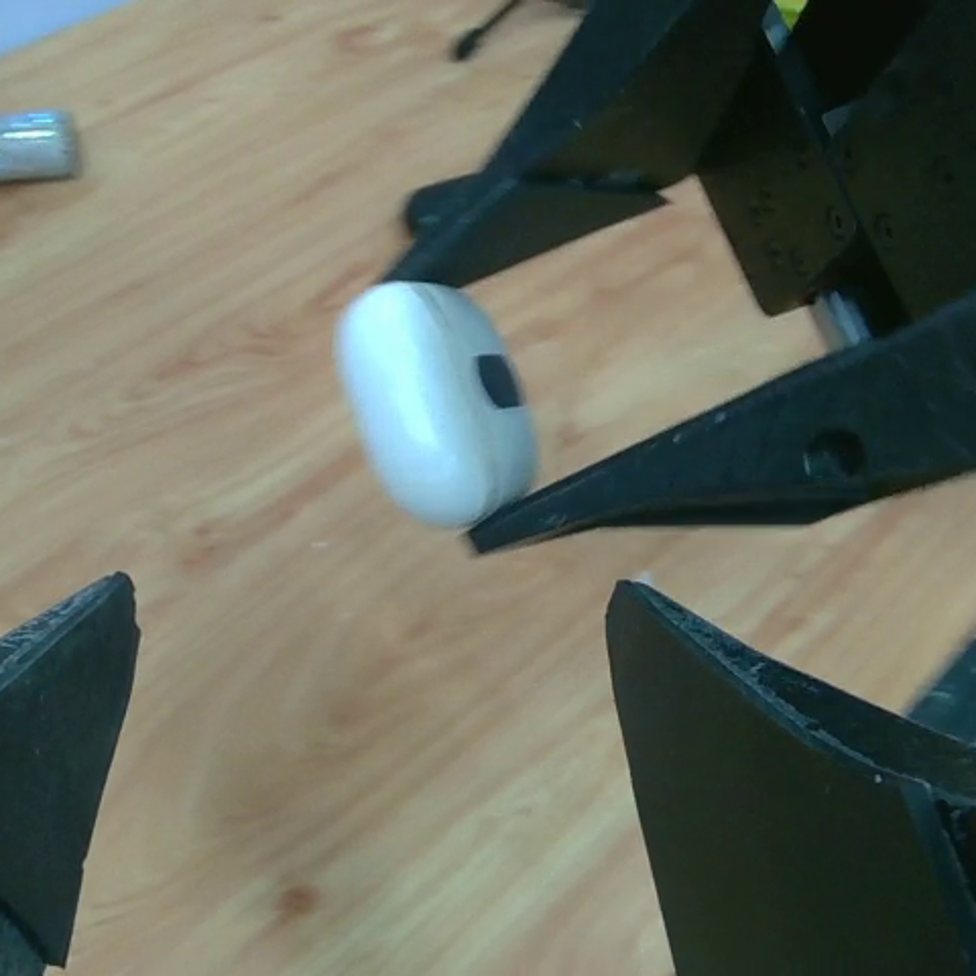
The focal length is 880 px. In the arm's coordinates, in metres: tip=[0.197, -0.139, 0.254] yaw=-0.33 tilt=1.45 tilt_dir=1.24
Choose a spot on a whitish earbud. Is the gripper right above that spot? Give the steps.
Whitish earbud: at (419, 350)
Spot straight below the gripper: (377, 860)
Error right in the image ≈ 0.009 m
Error up in the image ≈ 0.053 m
Image right, in the arm's axes = (cos(yaw), sin(yaw)) = (cos(-0.33), sin(-0.33)) = (0.946, -0.324)
Image up, in the arm's axes = (-sin(yaw), cos(yaw)) = (0.324, 0.946)
Move = error right × image right + error up × image up = 0.009 × (0.946, -0.324) + 0.053 × (0.324, 0.946) = (0.026, 0.047) m
New position = tip + move = (0.197, -0.139) + (0.026, 0.047) = (0.223, -0.092) m
Distance to move = √(0.026² + 0.047²) = 0.054 m
Lined up (within 0.02 m)? 0.054 ≥ 0.02, so no
